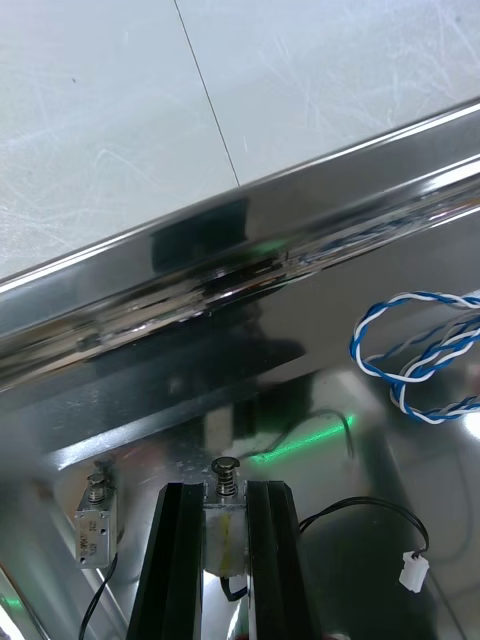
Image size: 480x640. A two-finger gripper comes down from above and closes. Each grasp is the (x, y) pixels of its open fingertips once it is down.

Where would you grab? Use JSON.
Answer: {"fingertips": [[44, 512], [153, 510]]}

